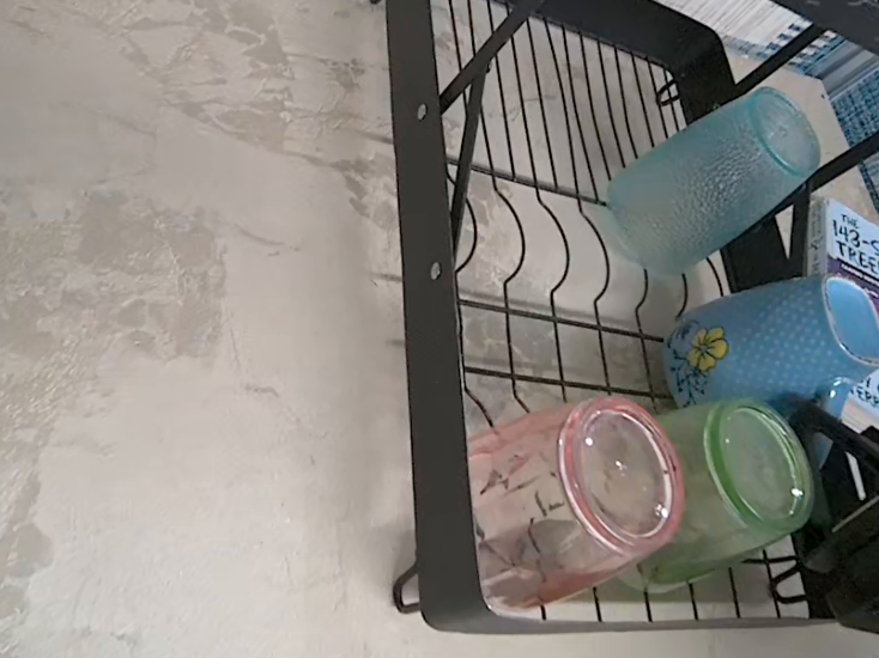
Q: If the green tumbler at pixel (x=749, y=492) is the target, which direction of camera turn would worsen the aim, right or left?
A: left
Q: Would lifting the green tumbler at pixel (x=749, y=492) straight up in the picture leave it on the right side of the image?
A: yes
